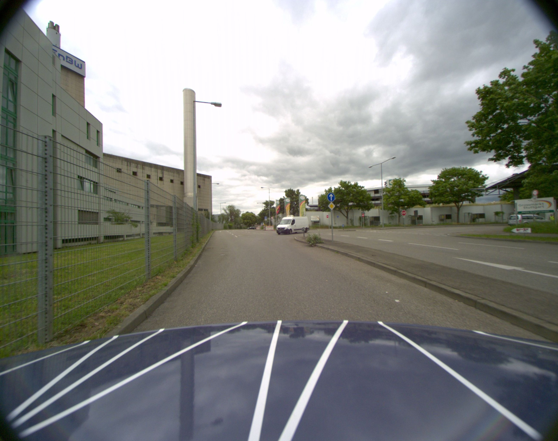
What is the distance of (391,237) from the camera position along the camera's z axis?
18093mm

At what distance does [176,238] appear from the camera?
7.57 meters

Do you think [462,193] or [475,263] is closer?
[475,263]

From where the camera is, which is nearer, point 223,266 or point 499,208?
point 223,266

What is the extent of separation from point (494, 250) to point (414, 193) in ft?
123

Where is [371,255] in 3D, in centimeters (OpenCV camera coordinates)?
(397, 142, 855)

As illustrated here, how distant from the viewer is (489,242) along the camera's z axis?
13497 mm

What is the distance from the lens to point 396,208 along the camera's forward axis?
146 ft

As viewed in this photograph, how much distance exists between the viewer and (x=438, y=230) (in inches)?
1123

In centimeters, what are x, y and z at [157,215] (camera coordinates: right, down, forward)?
(-354, -21, 566)

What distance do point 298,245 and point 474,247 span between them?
1015 cm

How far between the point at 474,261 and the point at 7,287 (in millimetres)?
14006

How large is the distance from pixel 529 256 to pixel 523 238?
774 cm

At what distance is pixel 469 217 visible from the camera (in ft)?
150

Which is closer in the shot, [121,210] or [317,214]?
[121,210]

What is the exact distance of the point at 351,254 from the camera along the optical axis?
8735mm

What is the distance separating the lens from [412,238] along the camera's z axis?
1733cm

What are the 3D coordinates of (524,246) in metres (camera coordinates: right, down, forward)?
(13.63, 1.34, 10.93)

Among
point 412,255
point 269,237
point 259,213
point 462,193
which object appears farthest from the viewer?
point 259,213

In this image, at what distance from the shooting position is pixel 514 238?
13.3 meters

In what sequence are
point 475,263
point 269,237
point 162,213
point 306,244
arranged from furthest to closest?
point 269,237, point 306,244, point 475,263, point 162,213

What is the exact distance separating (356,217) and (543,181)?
28826 mm

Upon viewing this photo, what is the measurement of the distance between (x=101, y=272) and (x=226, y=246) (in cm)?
904
